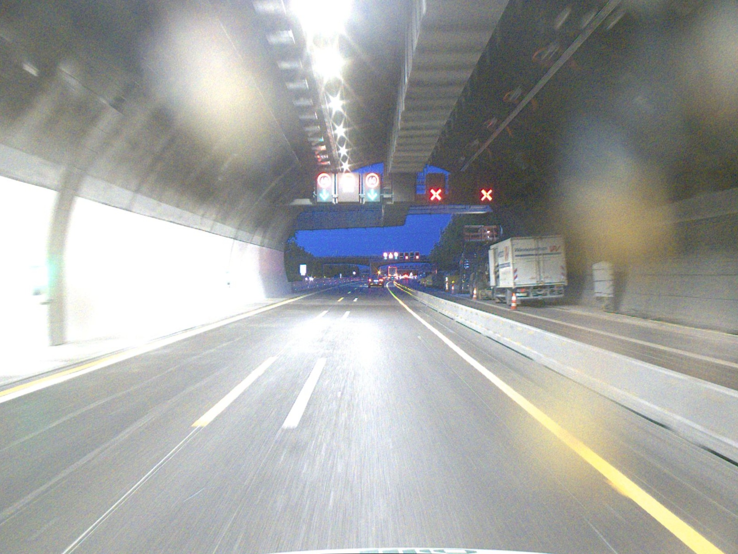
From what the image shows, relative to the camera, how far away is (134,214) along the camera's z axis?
1991 centimetres

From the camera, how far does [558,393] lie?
31.8 feet

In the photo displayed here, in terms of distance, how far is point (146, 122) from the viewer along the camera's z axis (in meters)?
17.0

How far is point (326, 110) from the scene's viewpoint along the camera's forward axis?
27264 millimetres

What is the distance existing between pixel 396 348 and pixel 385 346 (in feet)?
1.92

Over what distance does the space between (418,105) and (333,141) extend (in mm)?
11415

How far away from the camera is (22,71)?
37.5 feet

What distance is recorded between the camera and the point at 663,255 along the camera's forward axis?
86.3ft

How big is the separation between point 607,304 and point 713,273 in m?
7.76

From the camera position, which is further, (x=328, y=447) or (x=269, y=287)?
(x=269, y=287)

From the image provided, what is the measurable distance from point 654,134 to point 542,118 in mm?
5850

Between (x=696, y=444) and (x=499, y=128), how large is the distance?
2524 cm

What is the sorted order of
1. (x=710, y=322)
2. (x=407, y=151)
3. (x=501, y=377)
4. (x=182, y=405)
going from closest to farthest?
(x=182, y=405) < (x=501, y=377) < (x=710, y=322) < (x=407, y=151)

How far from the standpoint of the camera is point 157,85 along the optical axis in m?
16.0

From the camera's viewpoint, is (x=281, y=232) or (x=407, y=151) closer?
(x=407, y=151)

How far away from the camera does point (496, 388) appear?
10276 mm

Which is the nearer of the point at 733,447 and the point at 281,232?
the point at 733,447

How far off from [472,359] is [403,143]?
16.3 meters

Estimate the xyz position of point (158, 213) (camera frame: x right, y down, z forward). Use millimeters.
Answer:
(-6159, -1776, 21883)

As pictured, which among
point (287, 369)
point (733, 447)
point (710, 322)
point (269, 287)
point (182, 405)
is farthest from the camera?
point (269, 287)

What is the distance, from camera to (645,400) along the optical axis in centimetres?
818

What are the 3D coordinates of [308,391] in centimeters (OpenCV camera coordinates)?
(-79, 144, 980)

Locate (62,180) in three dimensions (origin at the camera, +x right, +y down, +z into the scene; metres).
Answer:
(-6.09, -1.82, 14.85)
